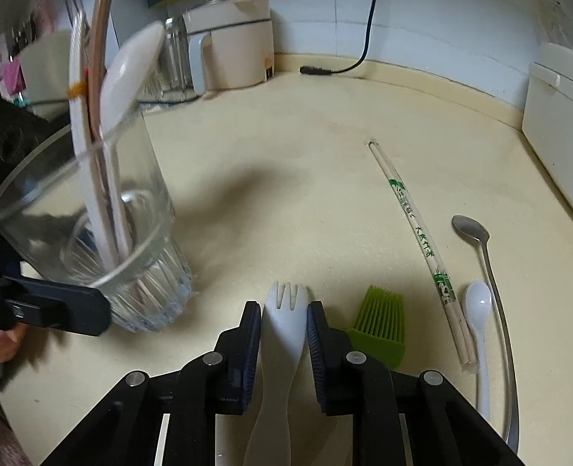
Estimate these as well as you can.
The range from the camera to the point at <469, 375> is 9.8 centimetres.
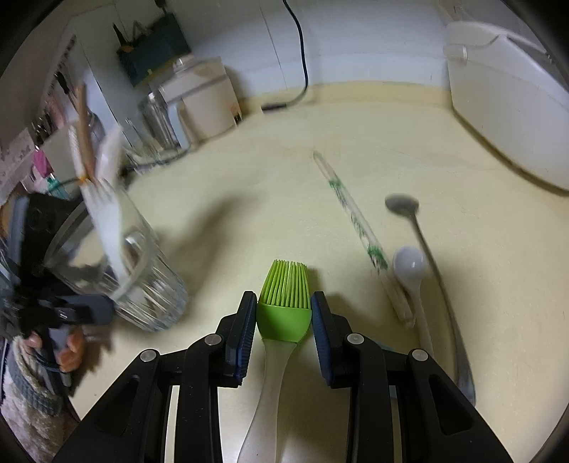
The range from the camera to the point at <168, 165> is 43.4 centimetres.
